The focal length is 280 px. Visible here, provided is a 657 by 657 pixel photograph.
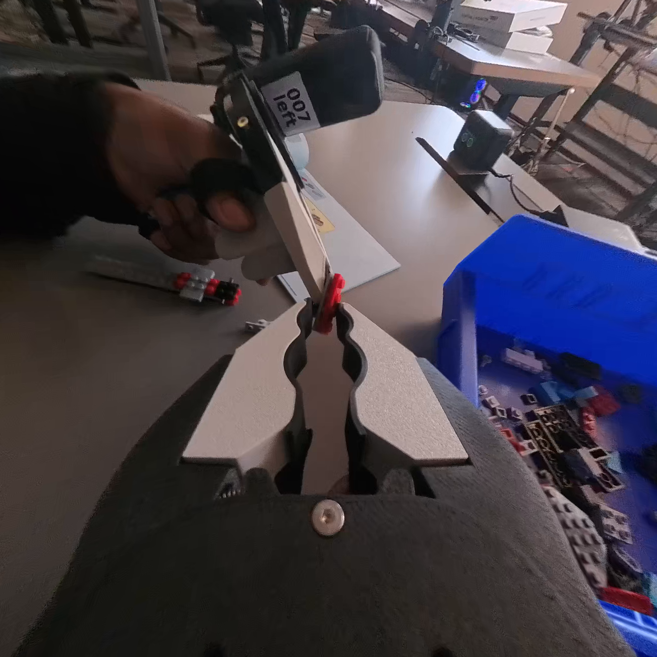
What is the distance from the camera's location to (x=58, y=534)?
13.9cm

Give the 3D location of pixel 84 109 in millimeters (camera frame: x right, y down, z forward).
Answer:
(-163, -146, 184)

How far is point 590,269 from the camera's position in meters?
0.207

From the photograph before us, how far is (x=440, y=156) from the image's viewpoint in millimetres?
470

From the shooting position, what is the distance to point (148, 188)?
18.9 centimetres

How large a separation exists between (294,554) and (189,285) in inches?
8.64

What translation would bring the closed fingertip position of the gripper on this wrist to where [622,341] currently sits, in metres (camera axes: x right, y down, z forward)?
(0.258, 0.026, 0.088)

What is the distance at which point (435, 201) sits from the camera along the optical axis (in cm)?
38.7

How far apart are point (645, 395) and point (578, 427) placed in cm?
11.0

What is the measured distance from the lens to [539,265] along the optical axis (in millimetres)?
215

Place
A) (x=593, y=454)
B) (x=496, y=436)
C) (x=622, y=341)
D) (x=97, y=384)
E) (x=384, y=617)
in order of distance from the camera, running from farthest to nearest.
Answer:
(x=622, y=341) > (x=593, y=454) > (x=97, y=384) > (x=496, y=436) > (x=384, y=617)

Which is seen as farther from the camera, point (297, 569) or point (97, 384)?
point (97, 384)

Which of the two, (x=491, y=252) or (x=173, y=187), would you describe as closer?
(x=173, y=187)

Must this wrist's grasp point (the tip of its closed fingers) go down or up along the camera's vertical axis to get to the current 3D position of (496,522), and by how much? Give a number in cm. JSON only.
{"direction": "down", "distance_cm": 5.3}

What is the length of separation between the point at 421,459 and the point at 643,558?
241 mm

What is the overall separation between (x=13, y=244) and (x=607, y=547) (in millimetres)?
481

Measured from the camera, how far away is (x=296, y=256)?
145 mm

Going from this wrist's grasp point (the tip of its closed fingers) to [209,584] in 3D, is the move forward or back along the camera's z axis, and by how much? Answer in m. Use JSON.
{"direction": "back", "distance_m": 0.111}

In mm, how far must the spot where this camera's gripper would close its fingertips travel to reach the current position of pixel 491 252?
152

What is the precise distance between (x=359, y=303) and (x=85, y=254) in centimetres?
24.1

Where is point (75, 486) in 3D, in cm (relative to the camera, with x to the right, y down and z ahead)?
(-13.8, 8.7, 15.1)

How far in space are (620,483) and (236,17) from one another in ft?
10.661

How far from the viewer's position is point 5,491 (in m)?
0.145

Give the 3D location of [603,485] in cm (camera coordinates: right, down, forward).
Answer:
(18.6, 10.6, 18.6)

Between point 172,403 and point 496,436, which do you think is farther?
point 172,403

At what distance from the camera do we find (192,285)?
22.5cm

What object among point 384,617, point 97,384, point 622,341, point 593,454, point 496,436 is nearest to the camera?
point 384,617
